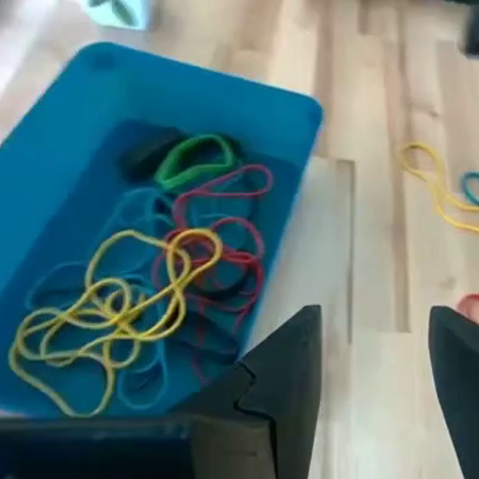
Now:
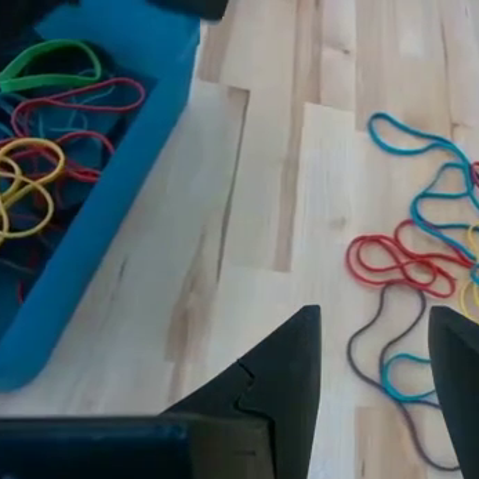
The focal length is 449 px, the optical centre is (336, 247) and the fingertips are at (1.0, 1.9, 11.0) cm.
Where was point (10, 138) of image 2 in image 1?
[176, 230]
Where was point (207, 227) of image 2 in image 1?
[335, 295]
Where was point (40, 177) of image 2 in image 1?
[203, 262]
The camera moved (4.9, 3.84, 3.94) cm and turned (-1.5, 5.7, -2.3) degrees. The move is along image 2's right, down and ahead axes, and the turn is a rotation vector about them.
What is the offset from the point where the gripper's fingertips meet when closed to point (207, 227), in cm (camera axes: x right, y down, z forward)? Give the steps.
Match in image 1: (335, 295)
Lens distortion: small
With the camera's turn undone = (335, 295) rotated by (1.5, -5.7, 2.3) degrees = (289, 282)
Shift in x = 289 - 207 = 82 px
Pixels from centre = 289 - 336 = -47 px
Depth = (focal length * move right - pixels from centre * move ahead) / shift = (449 * 4.9 - (-47) * 3.94) / 82 = (2200.1 - (-185.18)) / 82 = 2385.28 / 82 = 29.1 cm
Right of the camera = (x - centre x) * depth / focal length = (207 - 336) * 29.1 / 449 = -8.4 cm
Down from the camera = (y - centre y) * depth / focal length = (227 - 247) * 29.1 / 449 = -1.3 cm
Offset = (right, down, depth) - fingertips = (-8.4, -1.3, 29.1) - (1.0, 1.9, 11.0) = (-9.4, -3.2, 18.1) cm
Would the fingertips close on that exact spot? no
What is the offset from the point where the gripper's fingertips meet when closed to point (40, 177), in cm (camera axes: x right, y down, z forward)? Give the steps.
Match in image 1: (203, 262)
Lens distortion: small
With the camera's turn undone = (203, 262) rotated by (1.5, -5.7, 2.3) degrees = (153, 244)
Shift in x = 153 - 40 = 113 px
Pixels from centre = 153 - 336 = -183 px
Depth = (focal length * move right - pixels from centre * move ahead) / shift = (449 * 4.9 - (-183) * 3.94) / 113 = (2200.1 - (-721.02)) / 113 = 2921.12 / 113 = 25.9 cm
Right of the camera ≈ -17.3 cm
Down from the camera ≈ -4.1 cm
Offset = (right, down, depth) - fingertips = (-17.3, -4.1, 25.9) - (1.0, 1.9, 11.0) = (-18.3, -6.0, 14.9) cm
Would the fingertips close on that exact spot? no
